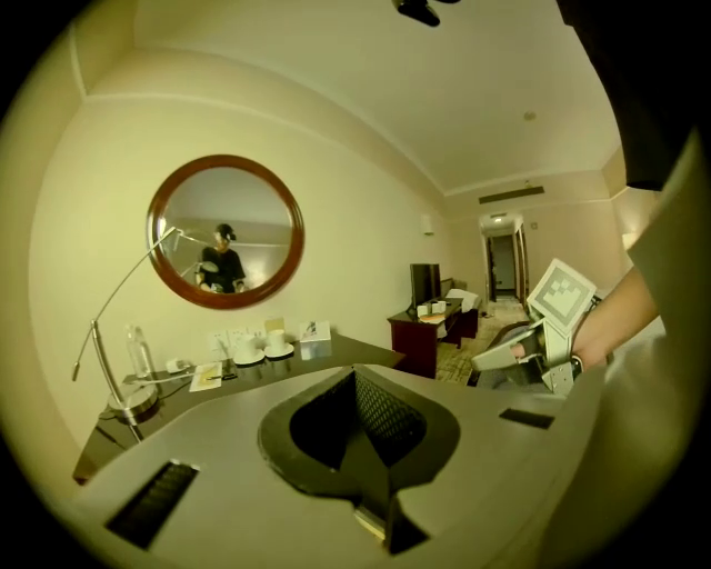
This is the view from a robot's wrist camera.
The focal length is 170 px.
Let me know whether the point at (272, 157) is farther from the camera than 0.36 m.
yes
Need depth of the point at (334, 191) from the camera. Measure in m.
1.152 m
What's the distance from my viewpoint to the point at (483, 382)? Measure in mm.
611 mm
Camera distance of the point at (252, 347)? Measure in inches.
26.3 in
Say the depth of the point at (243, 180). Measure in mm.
729 mm
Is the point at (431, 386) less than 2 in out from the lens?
no
